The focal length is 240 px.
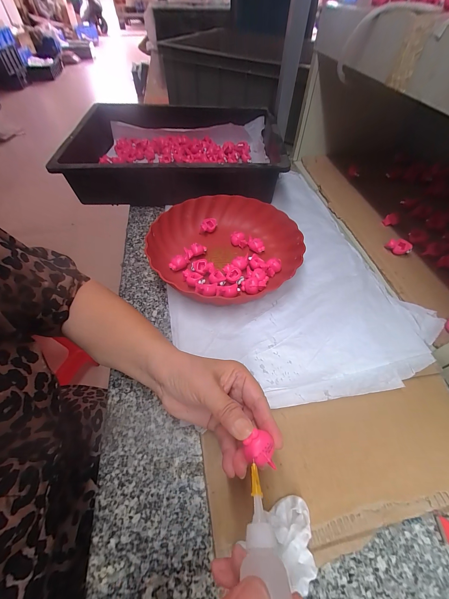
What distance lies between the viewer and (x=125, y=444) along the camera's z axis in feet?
0.87

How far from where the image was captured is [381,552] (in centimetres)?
21.8

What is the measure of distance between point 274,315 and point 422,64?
34.3cm

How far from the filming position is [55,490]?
0.779 feet

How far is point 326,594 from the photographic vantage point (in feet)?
0.67

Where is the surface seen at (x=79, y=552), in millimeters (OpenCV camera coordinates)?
(-169, 294, 282)

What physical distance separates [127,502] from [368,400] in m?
0.27

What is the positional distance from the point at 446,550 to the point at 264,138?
2.510ft

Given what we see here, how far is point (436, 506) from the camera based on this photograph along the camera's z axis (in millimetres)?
231

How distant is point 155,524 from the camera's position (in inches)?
8.94

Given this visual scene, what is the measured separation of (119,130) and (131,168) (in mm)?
375

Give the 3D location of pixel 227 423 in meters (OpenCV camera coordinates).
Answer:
(0.002, 0.103, 0.201)

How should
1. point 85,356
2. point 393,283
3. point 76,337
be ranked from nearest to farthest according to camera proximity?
point 76,337
point 393,283
point 85,356

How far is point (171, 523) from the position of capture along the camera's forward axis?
22.8 cm

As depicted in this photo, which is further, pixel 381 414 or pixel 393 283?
pixel 393 283

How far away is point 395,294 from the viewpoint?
37.8cm

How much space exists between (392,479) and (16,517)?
337mm

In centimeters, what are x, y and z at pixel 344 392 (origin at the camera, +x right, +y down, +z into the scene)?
(13.8, 10.7, 27.8)

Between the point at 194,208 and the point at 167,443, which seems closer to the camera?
the point at 167,443

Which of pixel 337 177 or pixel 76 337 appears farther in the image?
pixel 337 177

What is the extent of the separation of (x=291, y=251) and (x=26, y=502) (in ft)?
1.40

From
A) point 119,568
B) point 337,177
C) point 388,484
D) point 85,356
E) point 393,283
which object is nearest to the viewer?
point 119,568

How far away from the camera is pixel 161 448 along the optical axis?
0.866 ft
